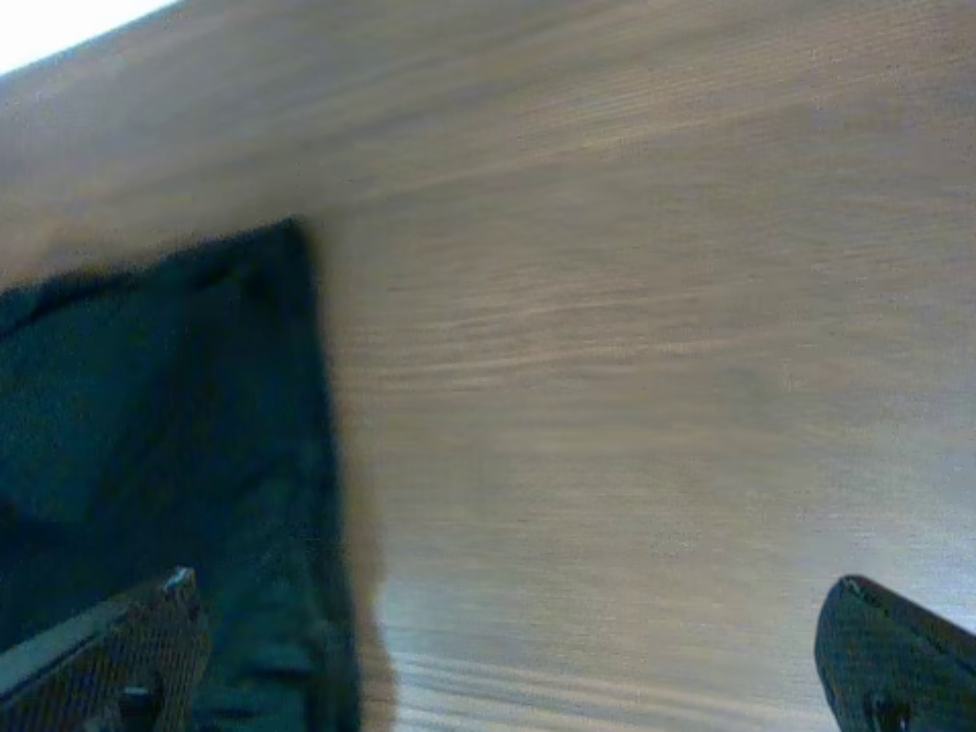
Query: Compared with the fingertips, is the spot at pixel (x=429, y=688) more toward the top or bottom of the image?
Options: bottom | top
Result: bottom
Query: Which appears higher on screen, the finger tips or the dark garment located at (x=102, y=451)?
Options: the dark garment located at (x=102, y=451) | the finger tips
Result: the dark garment located at (x=102, y=451)
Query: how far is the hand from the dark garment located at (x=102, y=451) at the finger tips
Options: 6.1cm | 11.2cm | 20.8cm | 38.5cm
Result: 38.5cm
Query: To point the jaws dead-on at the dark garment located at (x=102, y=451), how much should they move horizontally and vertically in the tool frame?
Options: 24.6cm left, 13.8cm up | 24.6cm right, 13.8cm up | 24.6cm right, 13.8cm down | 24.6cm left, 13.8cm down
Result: 24.6cm left, 13.8cm down
